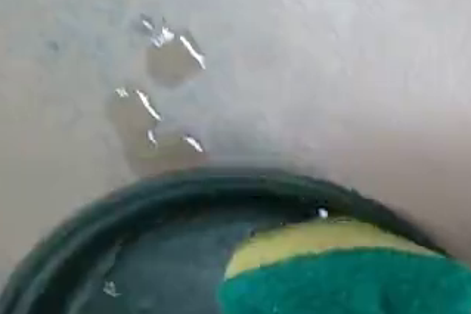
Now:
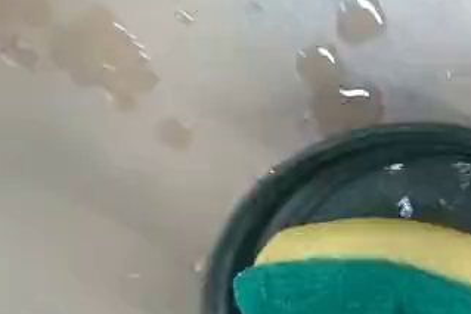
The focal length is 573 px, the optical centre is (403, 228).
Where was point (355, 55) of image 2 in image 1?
[168, 97]
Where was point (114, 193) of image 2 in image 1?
out of view
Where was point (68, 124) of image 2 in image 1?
out of view
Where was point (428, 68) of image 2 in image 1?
[253, 111]
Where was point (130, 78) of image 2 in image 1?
out of view
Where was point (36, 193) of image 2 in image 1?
out of view
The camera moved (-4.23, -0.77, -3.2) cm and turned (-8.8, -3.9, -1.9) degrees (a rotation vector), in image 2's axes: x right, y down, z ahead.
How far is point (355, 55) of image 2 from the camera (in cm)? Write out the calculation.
Match in image 1: (168, 97)
Lens distortion: small
Without the rotation = (168, 97) rotated by (8.8, 3.9, 1.9) degrees = (208, -2)
Disparity in x = 208 − 355 = -147 px
Pixels from centre = 208 − 403 = -195 px
Depth = (focal length × move right − pixels from centre × move ahead) ÷ disparity = (573 × (-4.23) − (-195) × (-3.2)) ÷ (-147) = (-2423.79 − 624) ÷ (-147) = -3047.79 ÷ (-147) = 20.7 cm
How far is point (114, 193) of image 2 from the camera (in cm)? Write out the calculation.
Match in image 1: out of view, so can't triangulate
Depth by eye ≈ 23.7 cm
